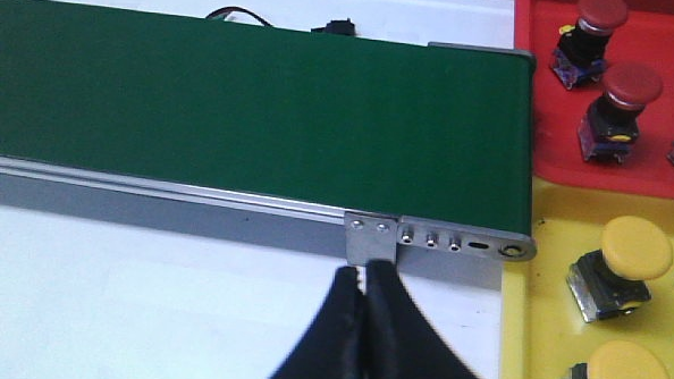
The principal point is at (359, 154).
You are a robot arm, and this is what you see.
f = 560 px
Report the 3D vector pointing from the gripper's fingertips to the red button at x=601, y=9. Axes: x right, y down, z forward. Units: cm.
17.8, -14.0, 30.4
